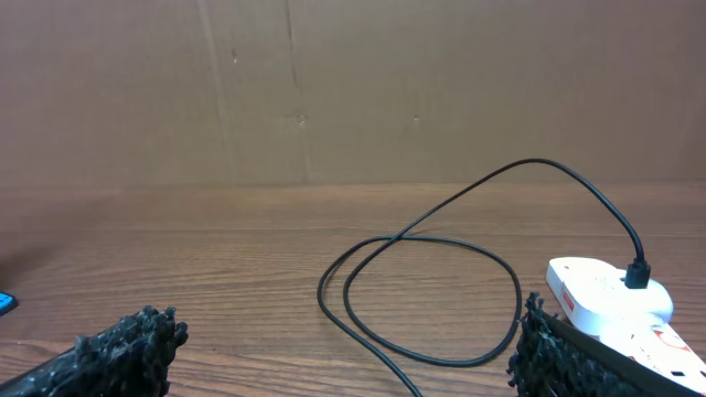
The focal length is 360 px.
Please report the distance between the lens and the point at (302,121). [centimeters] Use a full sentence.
The point at (302,121) sits 61.0 centimeters from the camera.

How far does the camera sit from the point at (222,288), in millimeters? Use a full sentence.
Relative to the camera, the point at (222,288) sits at a depth of 415 millimeters.

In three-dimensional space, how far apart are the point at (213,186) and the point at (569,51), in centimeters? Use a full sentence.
Measured point to point, the point at (213,186) and the point at (569,51) are 63.7 centimeters apart.

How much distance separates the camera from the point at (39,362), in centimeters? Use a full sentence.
The range from the camera to the point at (39,362) is 33.9 centimeters.

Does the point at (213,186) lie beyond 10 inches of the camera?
yes

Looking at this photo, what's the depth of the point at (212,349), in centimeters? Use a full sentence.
The camera sees the point at (212,349) at a depth of 33.5 centimeters.

